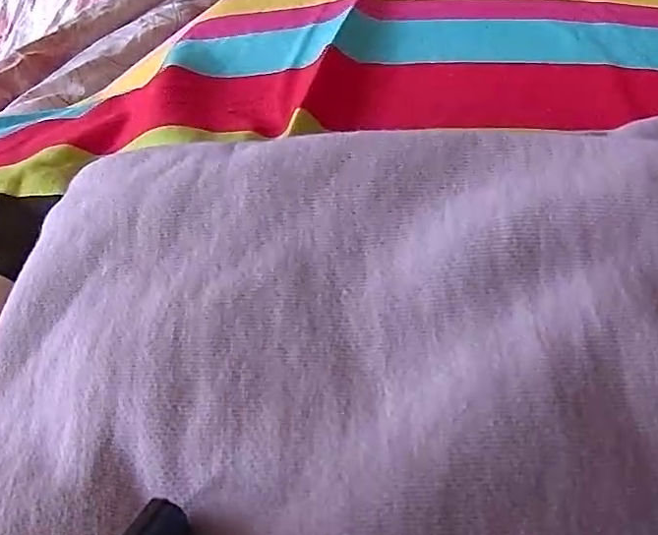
Q1. what is distance of pixel (x=390, y=448) to the camera
Options: 0.071 metres | 0.157 metres | 0.048 metres | 0.105 metres
A1. 0.105 metres

Q2. Check which of pixel (x=30, y=381) and pixel (x=178, y=458) is farther from the camera.
Options: pixel (x=178, y=458) | pixel (x=30, y=381)
A2. pixel (x=30, y=381)

Q3. Seen from the camera, which is farther off, pixel (x=191, y=430) or pixel (x=594, y=470)?
Options: pixel (x=191, y=430) | pixel (x=594, y=470)
A3. pixel (x=191, y=430)

Q4. What's the length of the vector from pixel (x=594, y=470) to pixel (x=191, y=430)?
Options: 0.079 metres | 0.028 metres | 0.047 metres
A4. 0.079 metres

Q5. I want to know how far pixel (x=64, y=75) is from the camera.
Options: 0.392 metres | 0.761 metres
A5. 0.761 metres

Q6. How much distance separates the camera from pixel (x=180, y=516)?
Options: 0.162 metres | 0.102 metres
A6. 0.102 metres

